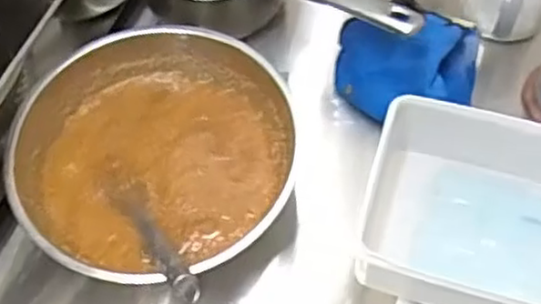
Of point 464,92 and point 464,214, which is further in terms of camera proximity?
point 464,92

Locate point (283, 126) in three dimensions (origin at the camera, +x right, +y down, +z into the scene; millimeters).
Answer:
(12, -23, 618)

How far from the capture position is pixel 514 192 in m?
0.572

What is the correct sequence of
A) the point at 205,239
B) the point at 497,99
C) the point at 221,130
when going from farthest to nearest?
the point at 497,99
the point at 221,130
the point at 205,239

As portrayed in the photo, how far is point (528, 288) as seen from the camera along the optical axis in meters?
0.580

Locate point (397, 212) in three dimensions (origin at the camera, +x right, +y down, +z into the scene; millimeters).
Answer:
(105, 50, 587)

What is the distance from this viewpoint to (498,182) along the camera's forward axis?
0.574 metres

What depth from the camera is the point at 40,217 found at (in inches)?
23.29

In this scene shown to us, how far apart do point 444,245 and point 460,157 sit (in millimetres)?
75

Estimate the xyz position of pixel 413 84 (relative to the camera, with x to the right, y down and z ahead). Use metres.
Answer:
(0.130, -0.061, 0.639)

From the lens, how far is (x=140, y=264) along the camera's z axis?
57.6 centimetres

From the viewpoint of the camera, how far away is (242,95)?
65.7 centimetres

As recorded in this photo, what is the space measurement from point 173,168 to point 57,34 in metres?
0.290

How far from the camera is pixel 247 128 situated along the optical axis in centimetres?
63.9

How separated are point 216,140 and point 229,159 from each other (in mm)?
23

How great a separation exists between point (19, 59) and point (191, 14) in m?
0.175

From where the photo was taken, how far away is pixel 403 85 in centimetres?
64.0

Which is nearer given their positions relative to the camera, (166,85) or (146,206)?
(146,206)

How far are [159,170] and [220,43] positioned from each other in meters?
0.122

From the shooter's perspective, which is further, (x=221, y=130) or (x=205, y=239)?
(x=221, y=130)

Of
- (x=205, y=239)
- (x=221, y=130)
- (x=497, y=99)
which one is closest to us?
(x=205, y=239)

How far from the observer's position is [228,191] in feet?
1.999

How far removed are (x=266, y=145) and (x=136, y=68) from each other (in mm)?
145
